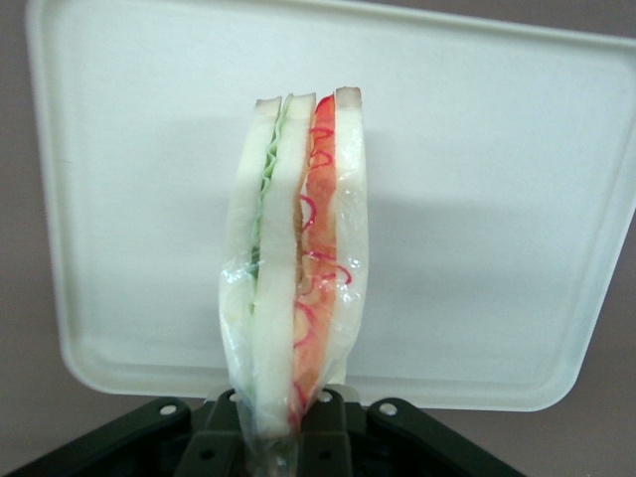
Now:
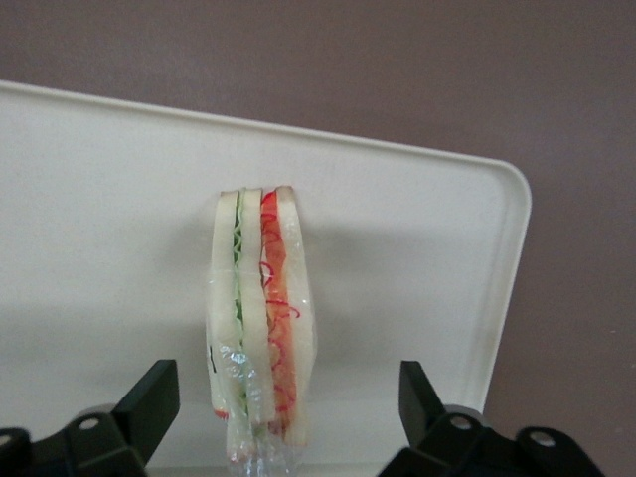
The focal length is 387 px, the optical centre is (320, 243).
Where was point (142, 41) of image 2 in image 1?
out of view
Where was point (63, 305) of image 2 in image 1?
[179, 209]
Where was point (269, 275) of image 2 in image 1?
moved
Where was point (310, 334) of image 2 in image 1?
moved
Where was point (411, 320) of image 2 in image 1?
[515, 234]
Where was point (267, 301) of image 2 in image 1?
moved
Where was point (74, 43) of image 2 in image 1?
out of view
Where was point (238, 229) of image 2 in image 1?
moved
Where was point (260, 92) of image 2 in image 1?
out of view
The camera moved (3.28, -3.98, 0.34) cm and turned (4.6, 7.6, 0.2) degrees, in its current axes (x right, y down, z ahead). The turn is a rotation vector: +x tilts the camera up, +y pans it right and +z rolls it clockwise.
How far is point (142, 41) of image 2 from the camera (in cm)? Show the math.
Same point in image 1: out of view, so can't triangulate
Depth by eye ~ 21.1 cm
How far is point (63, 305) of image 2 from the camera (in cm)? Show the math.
Same point in image 1: (179, 209)
Lens distortion: small
Without the rotation = (179, 209) rotated by (-4.6, -7.6, -0.2) degrees = (118, 240)
Shift in y = 240 - 305 = -65 px
Pixels from centre = 240 - 243 = -3 px
Depth = (focal length * move down - pixels from centre * move ahead) / shift = (387 * (-3.98) - (-3) * 0.34) / (-65) = (-1540.26 - (-1.02)) / (-65) = -1539.24 / (-65) = 23.7 cm
